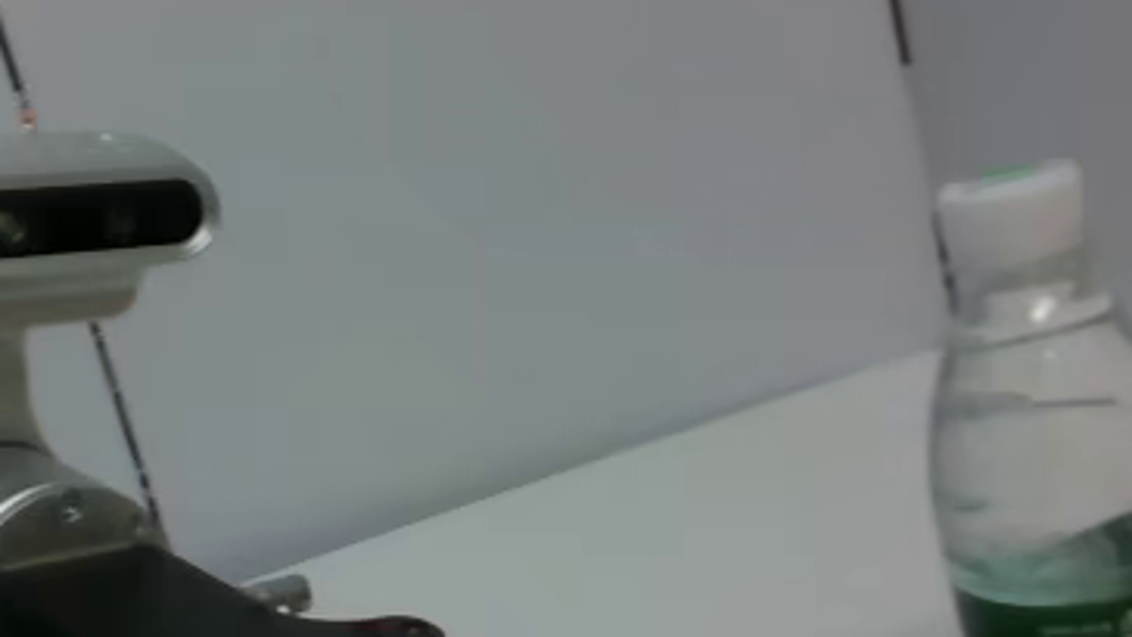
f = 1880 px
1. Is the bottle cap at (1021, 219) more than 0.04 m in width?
No
